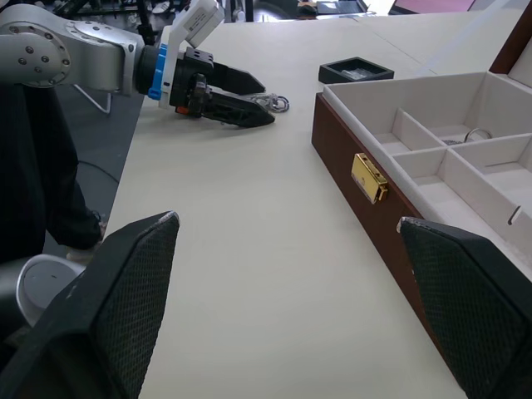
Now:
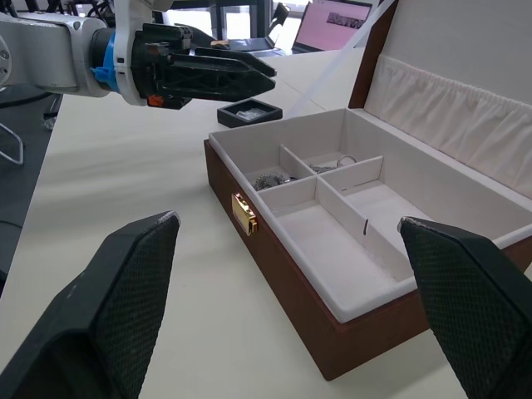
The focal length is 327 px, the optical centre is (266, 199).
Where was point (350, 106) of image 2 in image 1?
[492, 70]
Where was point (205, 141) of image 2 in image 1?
[318, 95]
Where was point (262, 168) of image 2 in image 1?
[374, 132]
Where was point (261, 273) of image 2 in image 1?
[375, 248]
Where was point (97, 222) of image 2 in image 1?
[195, 168]
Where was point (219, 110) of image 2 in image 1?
[321, 67]
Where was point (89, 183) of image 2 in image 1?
[186, 128]
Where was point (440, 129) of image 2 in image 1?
out of view
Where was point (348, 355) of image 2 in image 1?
hidden
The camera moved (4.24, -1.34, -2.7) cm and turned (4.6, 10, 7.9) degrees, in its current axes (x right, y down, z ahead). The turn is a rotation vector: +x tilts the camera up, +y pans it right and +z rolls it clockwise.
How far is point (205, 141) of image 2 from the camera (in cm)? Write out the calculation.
In image 1: (318, 95)
Lens distortion: small
Without the rotation = (318, 95) rotated by (-4.6, -10, -7.9) degrees = (248, 122)
Disparity in x = 248 - 205 = 43 px
Pixels from centre = 248 - 266 = -18 px
Depth = (focal length * move right - pixels from centre * move ahead) / disparity = (327 * 4.24 - (-18) * (-2.7)) / 43 = (1386.48 - 48.6) / 43 = 1337.88 / 43 = 31.1 cm
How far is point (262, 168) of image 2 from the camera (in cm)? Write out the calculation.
In image 1: (374, 132)
Lens distortion: small
Without the rotation = (374, 132) rotated by (-4.6, -10, -7.9) degrees = (305, 151)
Disparity in x = 305 - 262 = 43 px
Pixels from centre = 305 - 266 = 39 px
Depth = (focal length * move right - pixels from centre * move ahead) / disparity = (327 * 4.24 - 39 * (-2.7)) / 43 = (1386.48 - (-105.3)) / 43 = 1491.78 / 43 = 34.7 cm
